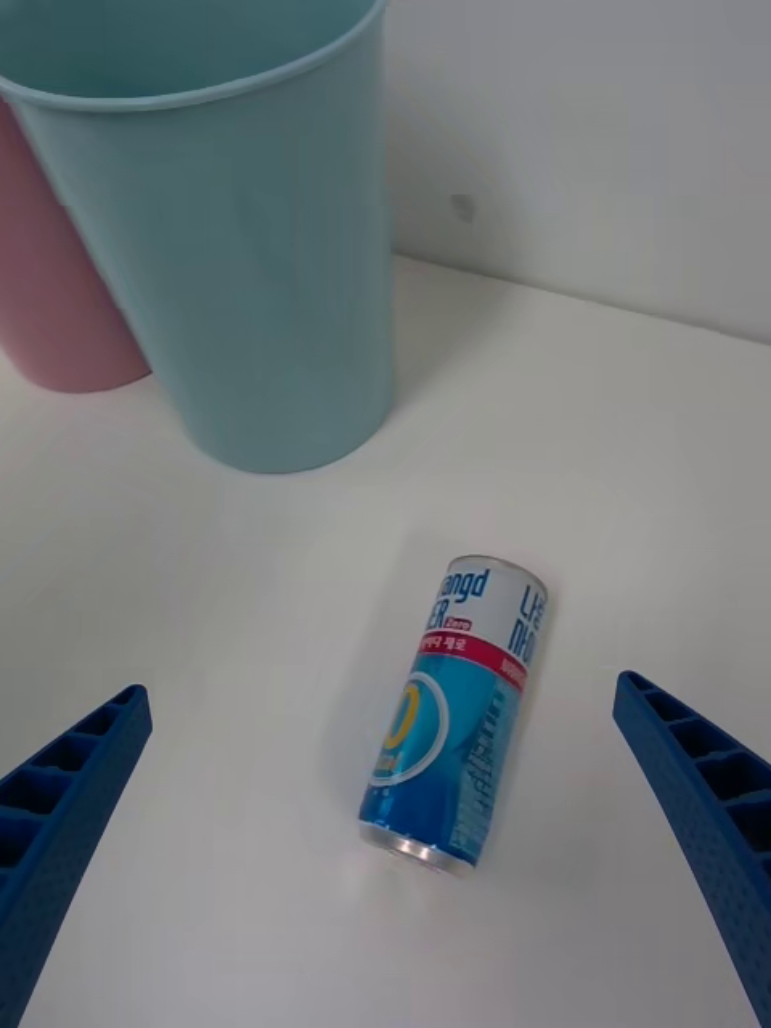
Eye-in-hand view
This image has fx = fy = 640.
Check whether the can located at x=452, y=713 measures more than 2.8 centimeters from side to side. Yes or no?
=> yes
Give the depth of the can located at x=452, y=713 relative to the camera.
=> about 26.8 centimeters
